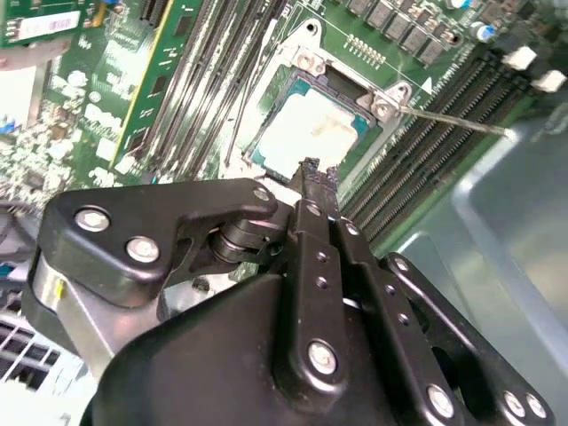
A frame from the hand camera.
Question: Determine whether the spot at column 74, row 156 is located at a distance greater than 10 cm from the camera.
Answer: yes

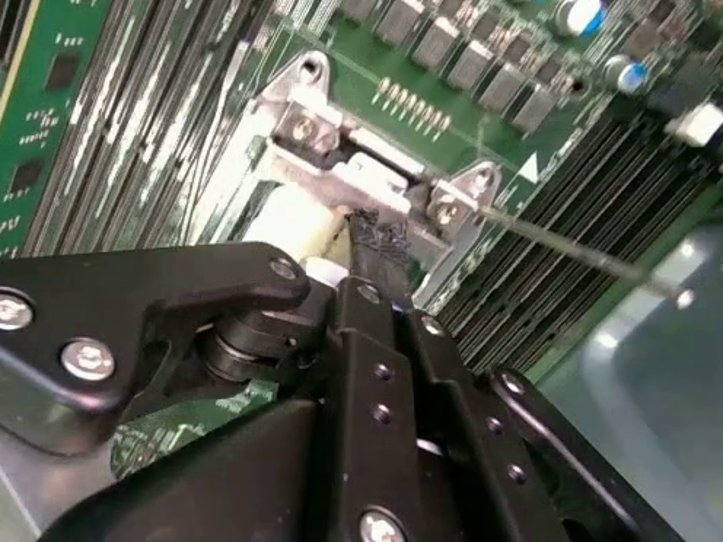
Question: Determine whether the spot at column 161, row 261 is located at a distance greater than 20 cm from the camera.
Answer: no

